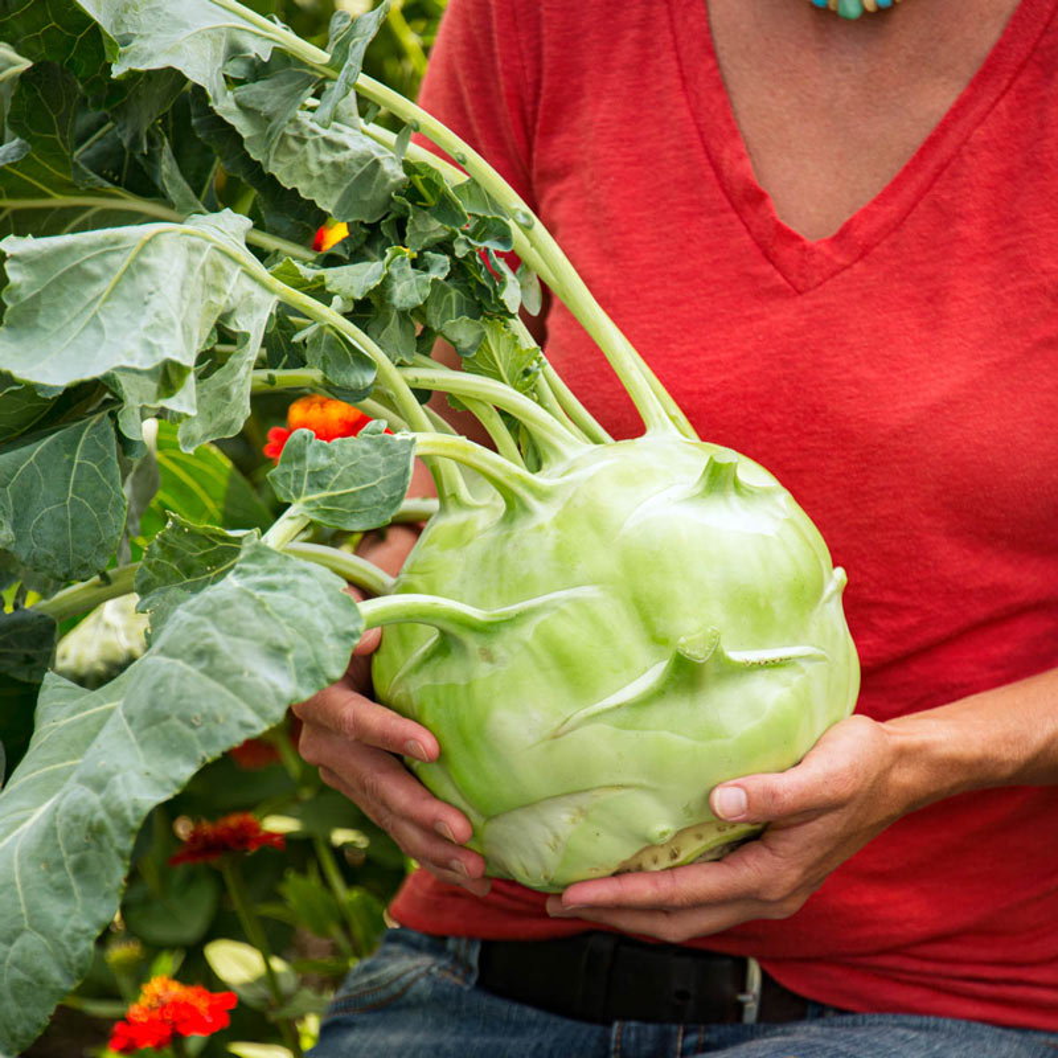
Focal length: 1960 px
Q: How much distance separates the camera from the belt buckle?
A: about 110.2 centimeters
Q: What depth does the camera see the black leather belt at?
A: about 111.6 centimeters
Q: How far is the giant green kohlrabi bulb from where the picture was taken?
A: about 87.6 centimeters
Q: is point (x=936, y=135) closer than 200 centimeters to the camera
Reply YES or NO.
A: YES
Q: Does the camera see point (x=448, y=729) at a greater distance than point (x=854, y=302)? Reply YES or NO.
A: NO
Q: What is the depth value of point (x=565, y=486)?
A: about 91.1 centimeters
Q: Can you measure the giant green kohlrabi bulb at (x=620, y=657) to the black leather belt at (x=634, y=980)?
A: about 31.2 centimeters
